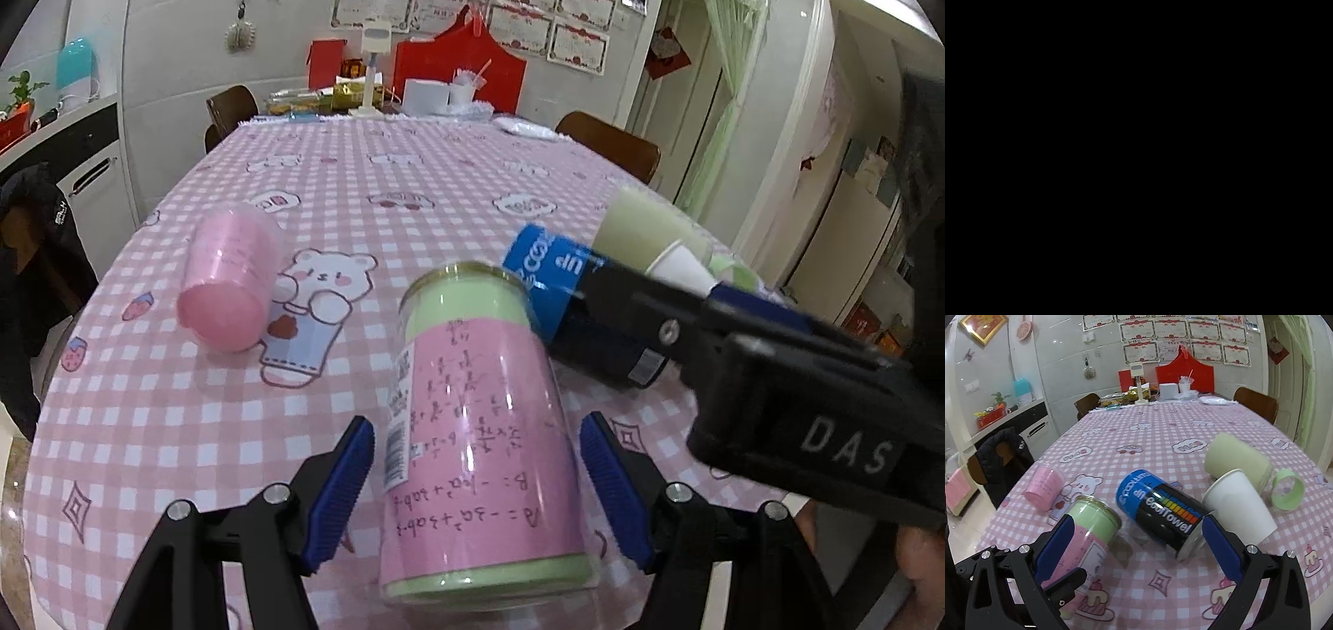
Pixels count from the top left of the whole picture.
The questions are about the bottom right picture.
The distance between the camera and the black can at pixel column 1159, row 507 comes out to 154 millimeters.
The distance between the camera and the surface at column 1253, row 510 comes out to 133 millimeters.
The distance between the camera and the surface at column 1206, row 377 comes out to 901 millimeters.
The distance between the camera and the surface at column 1135, row 446 comes out to 399 millimeters.
The distance between the camera and the surface at column 1121, row 491 comes out to 192 millimeters.
The distance between the camera and the surface at column 1088, row 402 comes out to 927 millimeters.
